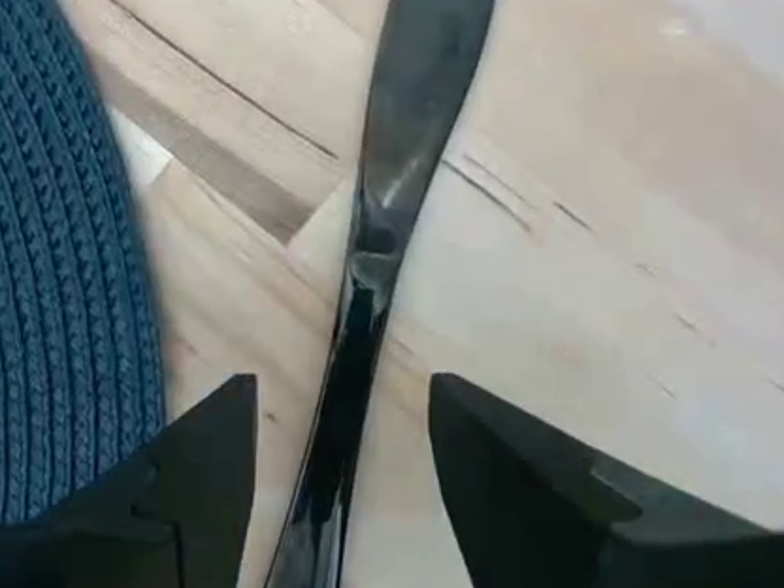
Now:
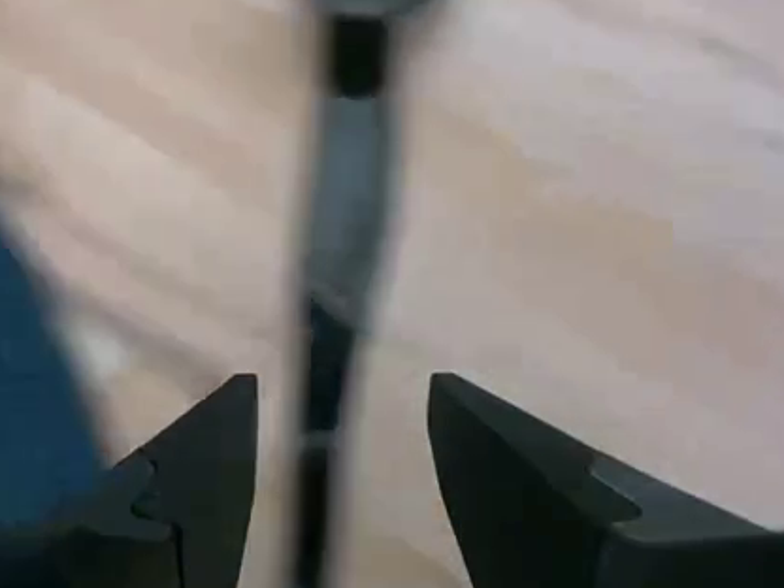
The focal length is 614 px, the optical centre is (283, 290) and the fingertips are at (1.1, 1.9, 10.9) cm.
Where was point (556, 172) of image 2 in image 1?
[677, 10]
